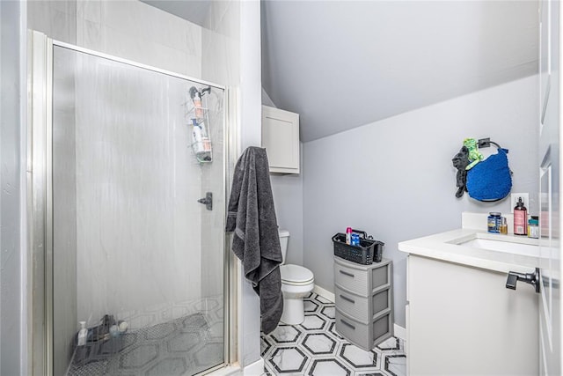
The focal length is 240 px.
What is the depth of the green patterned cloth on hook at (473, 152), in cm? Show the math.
Endpoints: (467, 138), (470, 169)
True size ≈ 18.1 cm
Apparent size = √((470 − 467)² + (169 − 138)²) = 31 px
Depth = focal length × true size ÷ apparent size = 240 × 18.1 ÷ 31 = 140.1 cm
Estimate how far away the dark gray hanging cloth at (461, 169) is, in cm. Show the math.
Endpoints: (459, 150), (463, 194)
True size ≈ 26.9 cm
Apparent size = √((463 − 459)² + (194 − 150)²) = 44 px
Depth = focal length × true size ÷ apparent size = 240 × 26.9 ÷ 44 = 146.7 cm
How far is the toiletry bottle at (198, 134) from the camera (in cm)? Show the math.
Endpoints: (196, 119), (196, 153)
True size ≈ 20.0 cm
Apparent size = 153 − 119 = 34 px
Depth = focal length × true size ÷ apparent size = 240 × 20.0 ÷ 34 = 141.2 cm
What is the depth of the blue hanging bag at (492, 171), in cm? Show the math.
Endpoints: (497, 146), (497, 201)
True size ≈ 30.2 cm
Apparent size = 201 − 146 = 55 px
Depth = focal length × true size ÷ apparent size = 240 × 30.2 ÷ 55 = 131.8 cm
